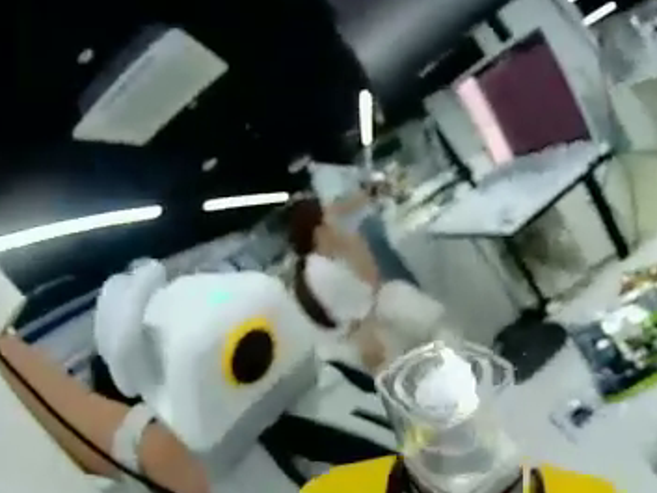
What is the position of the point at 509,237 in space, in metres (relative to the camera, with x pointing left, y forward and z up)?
(-0.247, 0.504, 0.016)

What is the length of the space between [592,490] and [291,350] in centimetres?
12.0

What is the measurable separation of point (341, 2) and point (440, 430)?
1.030 m

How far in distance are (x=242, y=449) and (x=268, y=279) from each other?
0.070m

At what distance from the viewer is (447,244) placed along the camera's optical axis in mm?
1754

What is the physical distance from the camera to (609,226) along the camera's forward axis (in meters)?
0.689

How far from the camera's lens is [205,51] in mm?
2347

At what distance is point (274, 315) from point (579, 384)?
0.325 m

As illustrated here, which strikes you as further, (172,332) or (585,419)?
(585,419)

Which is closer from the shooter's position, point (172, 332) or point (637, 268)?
point (172, 332)

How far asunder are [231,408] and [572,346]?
15.27 inches

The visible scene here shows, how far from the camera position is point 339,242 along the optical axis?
5.002 ft

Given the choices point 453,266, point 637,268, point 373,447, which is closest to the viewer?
point 373,447

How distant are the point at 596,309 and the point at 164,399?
464 mm

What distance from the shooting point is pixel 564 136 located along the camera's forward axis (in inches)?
22.77

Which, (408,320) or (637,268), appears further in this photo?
(408,320)

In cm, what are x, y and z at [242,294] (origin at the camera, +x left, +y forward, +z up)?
(3.2, 14.3, -1.7)

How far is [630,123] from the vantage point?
2.584 metres

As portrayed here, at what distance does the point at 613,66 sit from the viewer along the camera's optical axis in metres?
2.685

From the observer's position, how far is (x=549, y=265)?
6.309 feet

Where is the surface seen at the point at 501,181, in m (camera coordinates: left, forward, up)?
(-0.344, 0.740, 0.139)

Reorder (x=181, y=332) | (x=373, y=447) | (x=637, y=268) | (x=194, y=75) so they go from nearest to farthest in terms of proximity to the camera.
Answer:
(x=181, y=332) → (x=373, y=447) → (x=637, y=268) → (x=194, y=75)

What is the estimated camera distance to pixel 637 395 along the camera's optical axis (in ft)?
0.788
